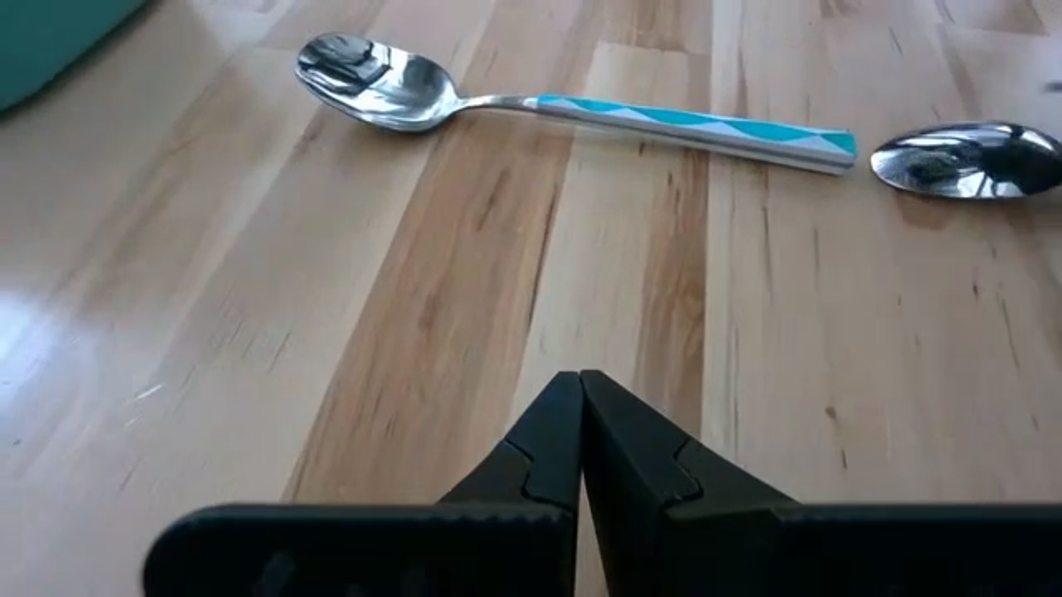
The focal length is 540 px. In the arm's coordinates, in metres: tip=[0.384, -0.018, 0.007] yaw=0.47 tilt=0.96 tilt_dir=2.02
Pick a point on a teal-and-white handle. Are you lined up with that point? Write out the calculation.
Teal-and-white handle: at (666, 123)
Going straight down, the gripper lands at: (577, 430)
Error right in the picture ≈ 0.031 m
Error up in the picture ≈ 0.096 m
Picture right, in the arm's axes = (cos(yaw), sin(yaw)) = (cos(0.47), sin(0.47)) = (0.892, 0.453)
Picture up, in the arm's axes = (-sin(yaw), cos(yaw)) = (-0.453, 0.892)
Move = error right · picture right + error up · picture up = 0.031 · (0.892, 0.453) + 0.096 · (-0.453, 0.892) = (-0.016, 0.100) m
Goal = tip + move = (0.384, -0.018) + (-0.016, 0.100) = (0.368, 0.082) m
Distance to move = √((-0.016)² + 0.100²) = 0.101 m
Lined up (within 0.02 m)? 0.101 ≥ 0.02, so no
